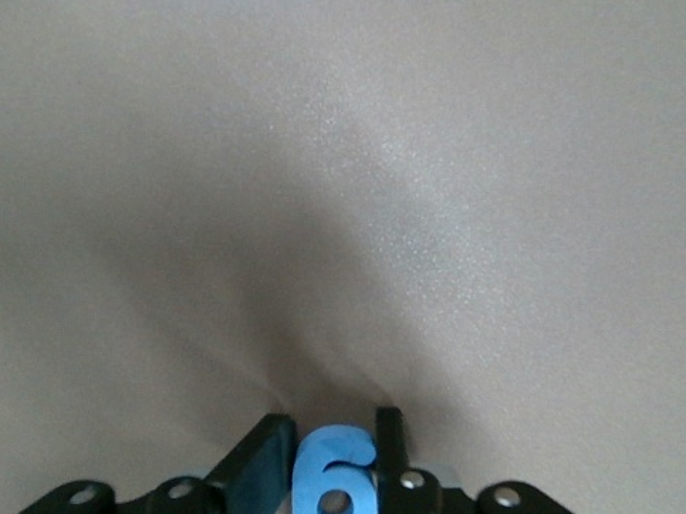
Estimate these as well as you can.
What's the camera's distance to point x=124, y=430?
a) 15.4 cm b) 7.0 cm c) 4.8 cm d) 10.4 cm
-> a
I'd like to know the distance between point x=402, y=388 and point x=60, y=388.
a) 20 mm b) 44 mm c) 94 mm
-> c
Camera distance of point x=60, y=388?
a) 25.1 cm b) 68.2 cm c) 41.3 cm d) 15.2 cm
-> d
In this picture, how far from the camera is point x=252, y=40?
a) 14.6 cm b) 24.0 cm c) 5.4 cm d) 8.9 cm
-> a
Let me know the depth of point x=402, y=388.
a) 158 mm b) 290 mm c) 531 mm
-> a
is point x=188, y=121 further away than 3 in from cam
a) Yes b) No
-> a
